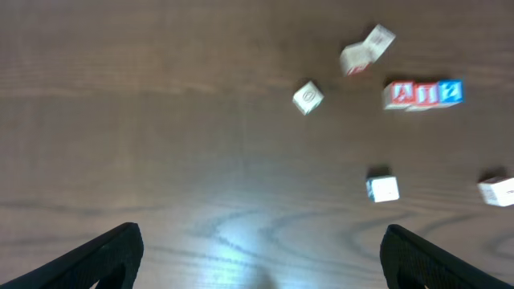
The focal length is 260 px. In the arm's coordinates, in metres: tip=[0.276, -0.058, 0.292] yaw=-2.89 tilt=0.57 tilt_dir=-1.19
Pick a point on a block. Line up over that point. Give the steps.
Block: at (307, 97)
Spot straight below the gripper: (275, 189)
Error right in the picture ≈ 0.047 m
Error up in the picture ≈ 0.129 m
Picture right, in the arm's axes = (cos(yaw), sin(yaw)) = (cos(-2.89), sin(-2.89)) = (-0.969, -0.249)
Picture up, in the arm's axes = (-sin(yaw), cos(yaw)) = (0.249, -0.969)
Move = error right * picture right + error up * picture up = 0.047 * (-0.969, -0.249) + 0.129 * (0.249, -0.969) = (-0.013, -0.137) m
Target = tip + move = (0.276, -0.058) + (-0.013, -0.137) = (0.263, -0.195) m
Length of the move = sqrt((-0.013)^2 + (-0.137)^2) = 0.138 m
Lined up before moving (within 0.02 m)? 0.138 >= 0.02, so no
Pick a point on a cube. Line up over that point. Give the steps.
Cube: at (398, 91)
Spot straight below the gripper: (275, 189)
Error right in the picture ≈ 0.170 m
Error up in the picture ≈ 0.134 m
Picture right, in the arm's axes = (cos(yaw), sin(yaw)) = (cos(-2.89), sin(-2.89)) = (-0.969, -0.249)
Picture up, in the arm's axes = (-sin(yaw), cos(yaw)) = (0.249, -0.969)
Move = error right * picture right + error up * picture up = 0.170 * (-0.969, -0.249) + 0.134 * (0.249, -0.969) = (-0.131, -0.172) m
Target = tip + move = (0.276, -0.058) + (-0.131, -0.172) = (0.145, -0.230) m
Length of the move = sqrt((-0.131)^2 + (-0.172)^2) = 0.216 m
Lined up before moving (within 0.02 m)? 0.216 >= 0.02, so no
